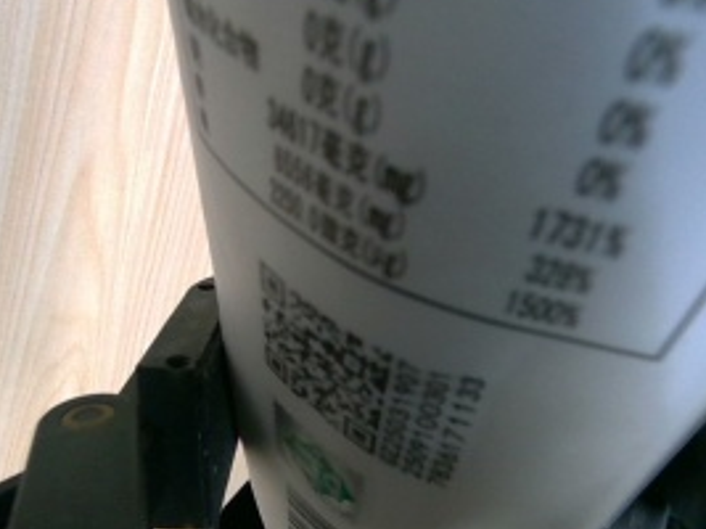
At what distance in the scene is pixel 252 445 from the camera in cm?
8.6

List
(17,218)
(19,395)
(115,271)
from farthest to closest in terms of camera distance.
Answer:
(115,271) > (19,395) > (17,218)

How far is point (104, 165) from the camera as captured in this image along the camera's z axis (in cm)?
21.1

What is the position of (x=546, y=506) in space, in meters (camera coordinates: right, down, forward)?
(0.023, 0.029, 0.068)

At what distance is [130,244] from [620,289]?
22.7 centimetres

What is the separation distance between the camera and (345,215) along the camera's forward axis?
0.162 feet

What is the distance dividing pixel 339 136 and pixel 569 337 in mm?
26

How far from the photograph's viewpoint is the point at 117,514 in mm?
54

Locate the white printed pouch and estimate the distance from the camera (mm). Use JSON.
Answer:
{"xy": [464, 160], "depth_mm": 42}

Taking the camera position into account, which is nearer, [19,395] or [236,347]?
[236,347]

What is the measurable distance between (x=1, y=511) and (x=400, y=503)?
49 millimetres

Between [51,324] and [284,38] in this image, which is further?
[51,324]

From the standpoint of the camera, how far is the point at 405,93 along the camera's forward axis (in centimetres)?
4.1

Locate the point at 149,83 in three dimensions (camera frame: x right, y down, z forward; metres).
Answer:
(-0.079, -0.070, 0.221)

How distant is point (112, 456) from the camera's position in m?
0.062

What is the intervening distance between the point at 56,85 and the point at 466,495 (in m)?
0.175

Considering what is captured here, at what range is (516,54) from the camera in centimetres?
3.8

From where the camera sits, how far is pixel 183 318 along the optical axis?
0.088 meters
